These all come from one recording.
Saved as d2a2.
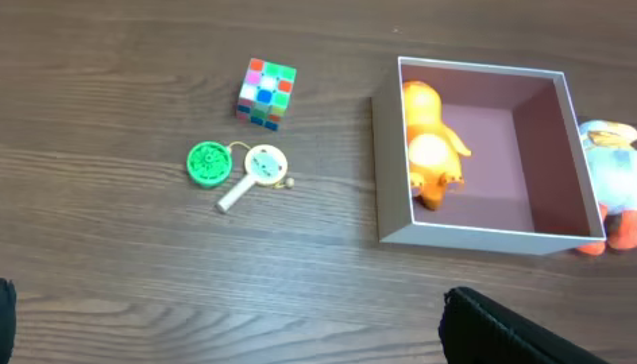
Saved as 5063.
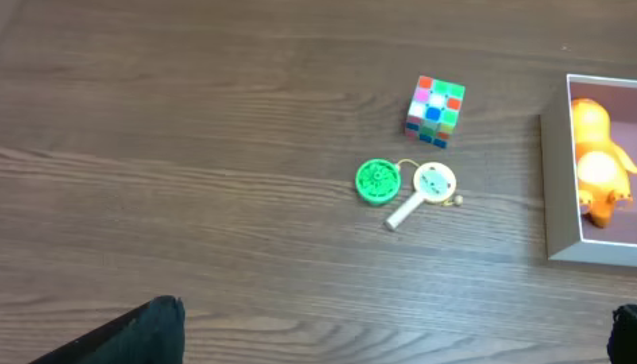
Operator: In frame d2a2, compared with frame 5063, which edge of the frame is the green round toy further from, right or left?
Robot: right
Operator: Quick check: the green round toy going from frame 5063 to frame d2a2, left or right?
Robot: left
